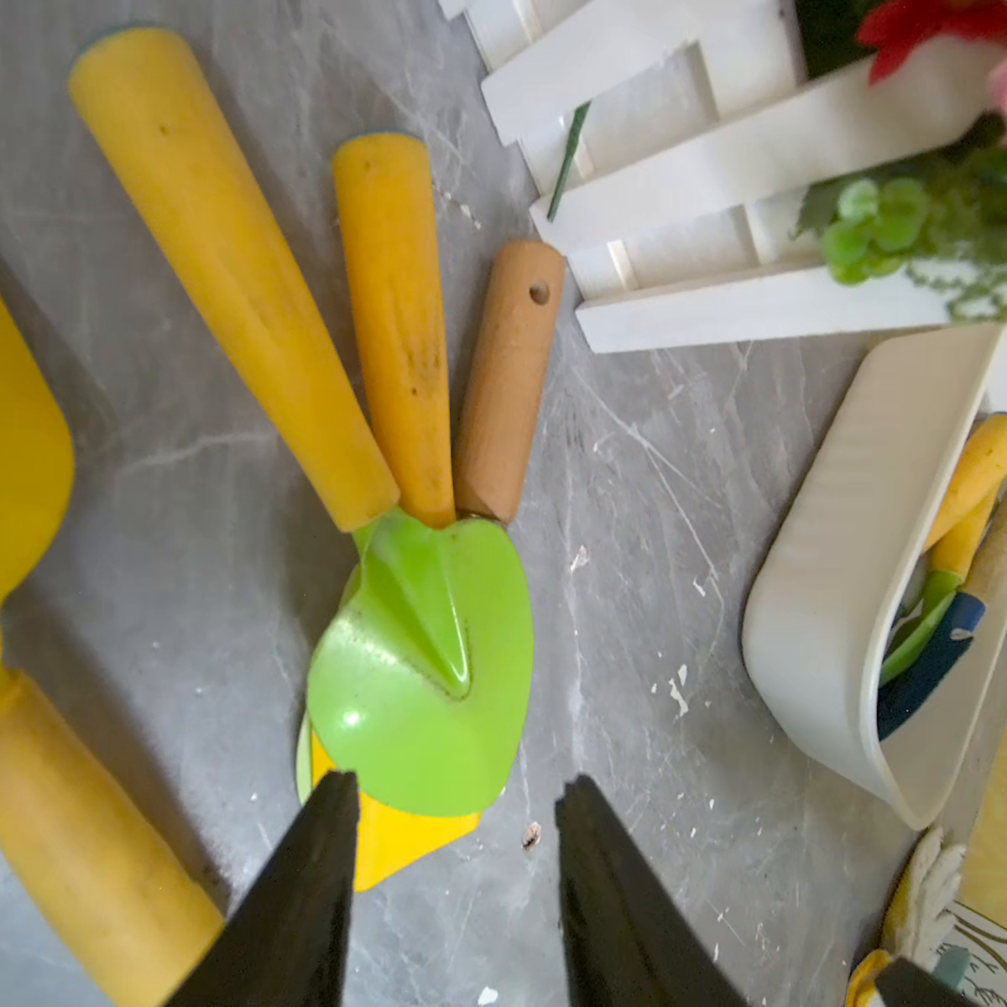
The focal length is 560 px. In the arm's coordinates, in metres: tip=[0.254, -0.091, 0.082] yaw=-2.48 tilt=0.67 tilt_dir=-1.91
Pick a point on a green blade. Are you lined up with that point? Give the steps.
Green blade: at (423, 670)
Spot straight below the gripper: (333, 690)
Offset right in the image ≈ 0.023 m
Offset up in the image ≈ 0.001 m
Image right, in the arm's axes = (cos(yaw), sin(yaw)) = (cos(-2.48), sin(-2.48)) = (-0.789, -0.614)
Image up, in the arm's axes = (-sin(yaw), cos(yaw)) = (0.614, -0.789)
Move = offset right × image right + offset up × image up = 0.023 × (-0.789, -0.614) + 0.001 × (0.614, -0.789) = (-0.018, -0.015) m
Target = tip + move = (0.254, -0.091) + (-0.018, -0.015) = (0.236, -0.106) m
Length of the move = √((-0.018)² + (-0.015)²) = 0.023 m
Lined up (within 0.02 m)? 0.023 ≥ 0.02, so no
